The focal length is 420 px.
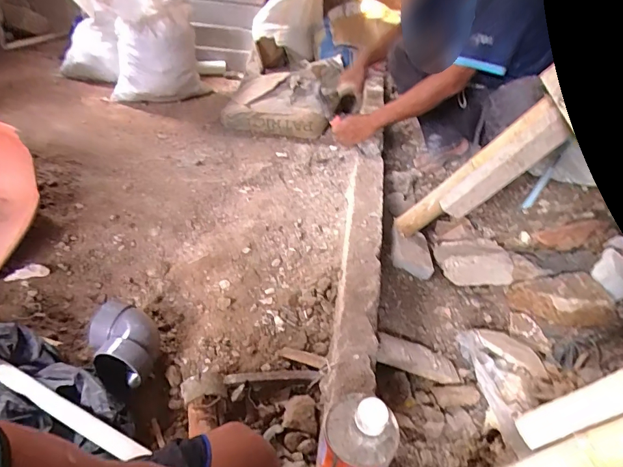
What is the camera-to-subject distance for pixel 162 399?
29.25 inches

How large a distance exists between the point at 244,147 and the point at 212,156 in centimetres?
12.1

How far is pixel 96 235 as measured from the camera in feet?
3.551

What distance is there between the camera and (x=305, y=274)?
1.028 m

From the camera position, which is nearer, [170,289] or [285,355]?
[285,355]

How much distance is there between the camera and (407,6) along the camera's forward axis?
1475 mm

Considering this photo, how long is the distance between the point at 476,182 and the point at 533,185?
678 millimetres

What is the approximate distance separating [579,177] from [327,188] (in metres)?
0.941

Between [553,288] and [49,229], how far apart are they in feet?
4.218

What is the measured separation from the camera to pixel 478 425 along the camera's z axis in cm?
77.5

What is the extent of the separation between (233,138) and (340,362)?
42.77 inches

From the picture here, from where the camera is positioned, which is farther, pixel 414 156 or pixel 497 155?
pixel 414 156

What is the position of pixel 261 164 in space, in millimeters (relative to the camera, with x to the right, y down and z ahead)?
(-175, -244, 1479)

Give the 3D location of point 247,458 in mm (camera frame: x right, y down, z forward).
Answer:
(-73, 256, 477)

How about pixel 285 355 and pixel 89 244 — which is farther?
pixel 89 244

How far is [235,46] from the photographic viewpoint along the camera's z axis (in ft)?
7.597

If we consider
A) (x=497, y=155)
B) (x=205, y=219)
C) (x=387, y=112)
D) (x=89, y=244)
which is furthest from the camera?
(x=387, y=112)

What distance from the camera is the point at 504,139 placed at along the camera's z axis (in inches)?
37.58

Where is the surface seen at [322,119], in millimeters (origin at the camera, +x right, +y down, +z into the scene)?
(41, -438, 1614)

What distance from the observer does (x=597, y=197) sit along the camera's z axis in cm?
148.7

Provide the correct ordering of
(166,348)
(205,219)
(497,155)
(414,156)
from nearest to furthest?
(166,348), (497,155), (205,219), (414,156)

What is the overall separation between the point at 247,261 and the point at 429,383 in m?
0.496

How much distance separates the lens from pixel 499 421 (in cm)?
73.7
